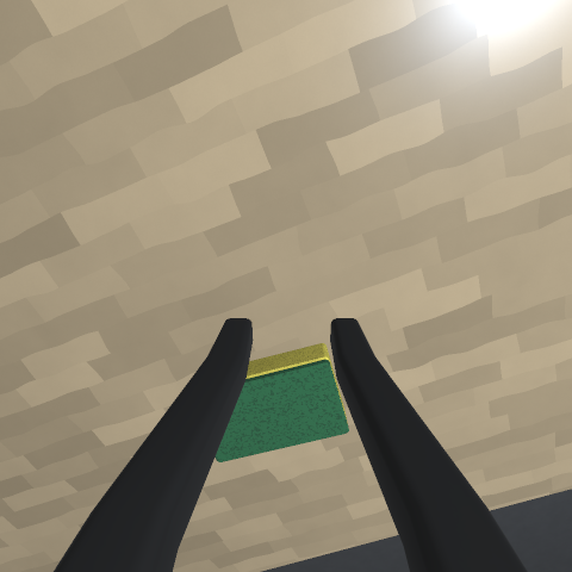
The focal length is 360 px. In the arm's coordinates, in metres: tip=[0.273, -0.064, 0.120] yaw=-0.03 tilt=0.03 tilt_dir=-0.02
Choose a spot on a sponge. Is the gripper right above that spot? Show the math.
Sponge: pixel (285, 404)
Spot straight below the gripper: (286, 224)
Error right in the image ≈ -0.001 m
Error up in the image ≈ -0.135 m
Image right, in the arm's axes = (cos(yaw), sin(yaw)) = (cos(-0.03), sin(-0.03)) = (1.000, -0.030)
Image up, in the arm's axes = (-sin(yaw), cos(yaw)) = (0.030, 1.000)
Move = error right × image right + error up × image up = -0.001 × (1.000, -0.030) + (-0.135) × (0.030, 1.000) = (-0.005, -0.135) m
New position = tip + move = (0.273, -0.064) + (-0.005, -0.135) = (0.268, -0.199) m
Length of the move = √((-0.005)² + (-0.135)²) = 0.135 m
Lined up (within 0.02 m)? 0.135 ≥ 0.02, so no
